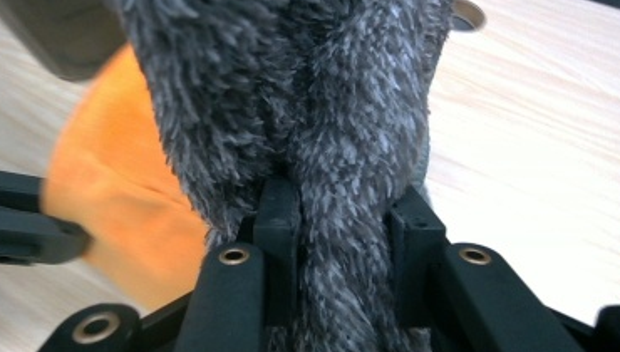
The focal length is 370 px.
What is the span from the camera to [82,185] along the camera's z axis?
0.423 ft

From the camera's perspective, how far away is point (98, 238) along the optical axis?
0.137 meters

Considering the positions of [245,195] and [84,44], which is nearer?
[245,195]

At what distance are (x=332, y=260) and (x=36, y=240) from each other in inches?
4.66

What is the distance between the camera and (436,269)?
0.072m

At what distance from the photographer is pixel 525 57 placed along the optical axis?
0.294 m

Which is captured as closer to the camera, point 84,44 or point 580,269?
point 580,269

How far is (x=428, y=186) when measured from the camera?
226 millimetres

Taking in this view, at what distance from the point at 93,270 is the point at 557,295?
0.245 meters

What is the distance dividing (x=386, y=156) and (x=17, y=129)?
257mm

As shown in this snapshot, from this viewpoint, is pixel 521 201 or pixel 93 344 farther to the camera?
pixel 521 201

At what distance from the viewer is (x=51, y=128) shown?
23.2cm

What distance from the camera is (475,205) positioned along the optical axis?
22.1 centimetres

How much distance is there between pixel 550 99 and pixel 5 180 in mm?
331

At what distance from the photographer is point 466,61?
0.946 ft

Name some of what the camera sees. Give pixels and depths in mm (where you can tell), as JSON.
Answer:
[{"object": "orange cloth", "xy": [124, 200]}, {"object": "grey fuzzy cloth", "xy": [317, 99], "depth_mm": 83}]

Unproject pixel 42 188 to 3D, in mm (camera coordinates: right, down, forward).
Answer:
(-104, 5, 139)

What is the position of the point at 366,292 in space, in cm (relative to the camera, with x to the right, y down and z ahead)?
(1.2, 2.4, 7.6)
